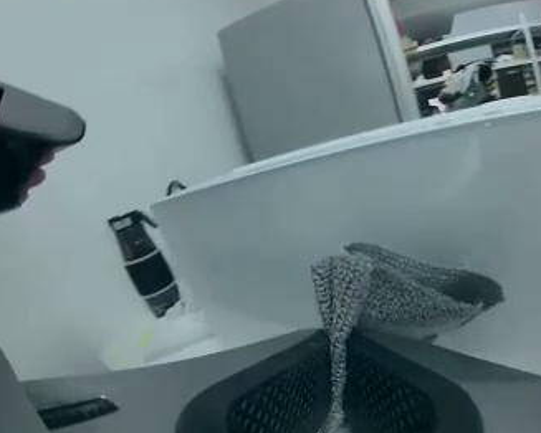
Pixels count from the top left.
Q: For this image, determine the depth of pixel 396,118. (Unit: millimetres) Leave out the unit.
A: 702
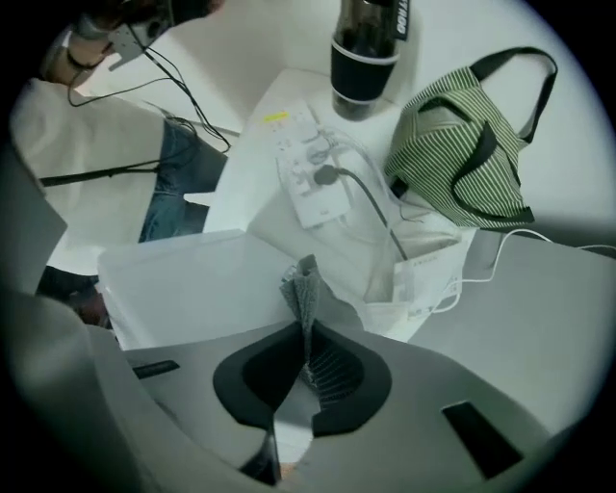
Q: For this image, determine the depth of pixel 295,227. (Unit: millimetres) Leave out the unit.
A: 264
